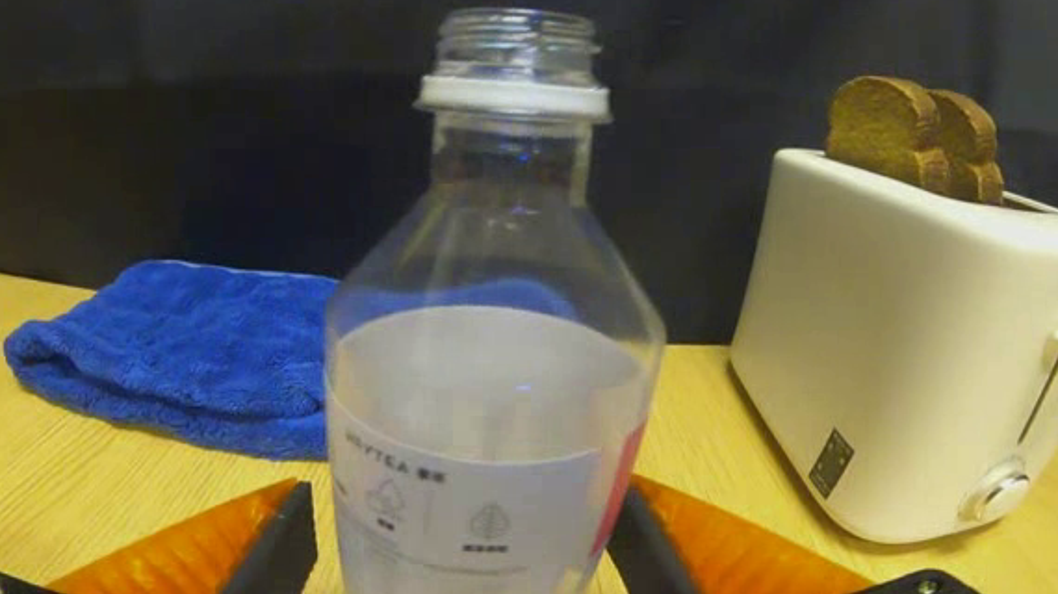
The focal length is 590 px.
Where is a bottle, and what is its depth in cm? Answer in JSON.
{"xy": [498, 336], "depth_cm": 7.5}
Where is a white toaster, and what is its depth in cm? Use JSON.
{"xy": [927, 340], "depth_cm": 14.8}
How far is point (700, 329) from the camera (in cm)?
38.3
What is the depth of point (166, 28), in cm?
32.7
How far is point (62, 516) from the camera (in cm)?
17.6
